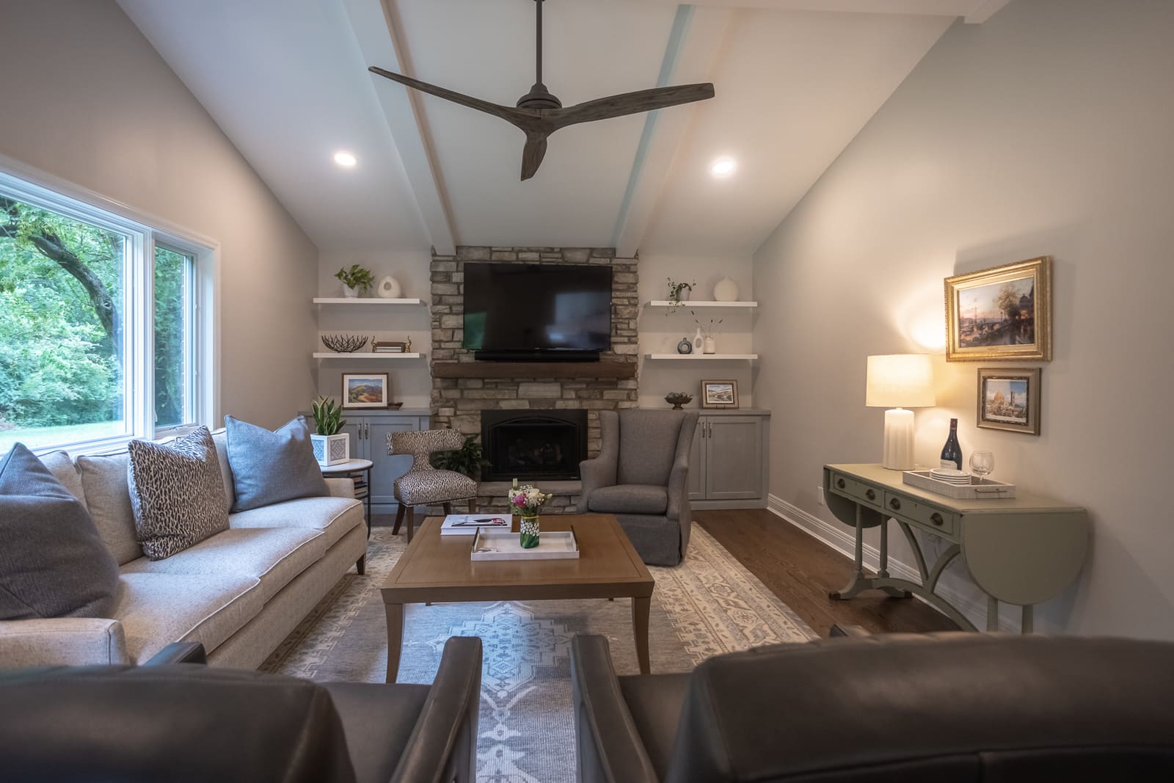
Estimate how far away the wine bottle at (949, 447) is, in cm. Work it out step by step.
Edges: (952, 417), (952, 469)
Real size ≈ 25.0 cm
Size in the image = 469 - 417 = 52 px
Focal length ≈ 570 px
Distance from the camera = focal length · real size / size in the image = 570 · 25.0 / 52 = 274.0 cm
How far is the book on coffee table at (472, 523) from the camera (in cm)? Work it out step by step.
Edges: (441, 524), (511, 524)
Real size ≈ 35.9 cm
Size in the image = 511 - 441 = 70 px
Distance from the camera = focal length · real size / size in the image = 570 · 35.9 / 70 = 292.3 cm
